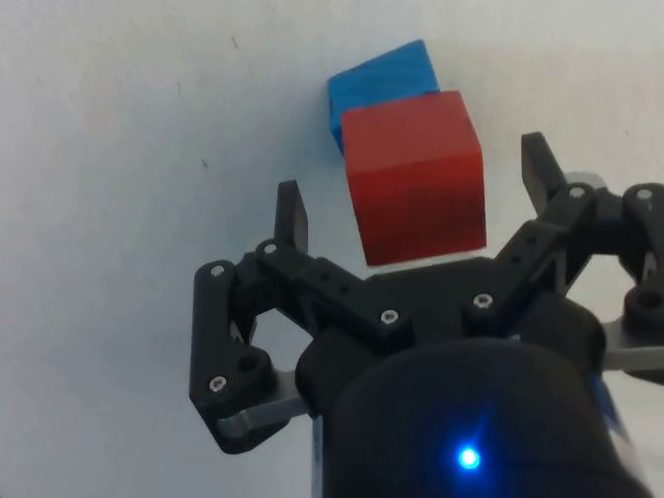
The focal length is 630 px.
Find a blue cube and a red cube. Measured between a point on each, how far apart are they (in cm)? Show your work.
Blue cube: at (379, 87), depth ≈ 27.6 cm
Red cube: at (412, 173), depth ≈ 22.5 cm
Difference in the image plane ≈ 4.5 cm
Depth difference = 27.6 - 22.5 = 5.1 cm
Straight-line distance = √(difference in the image plane² + depth difference²) = √(4.5² + 5.1²) = 6.8 cm
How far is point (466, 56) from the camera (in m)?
0.302
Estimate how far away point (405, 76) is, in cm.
27.4
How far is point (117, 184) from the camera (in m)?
0.344
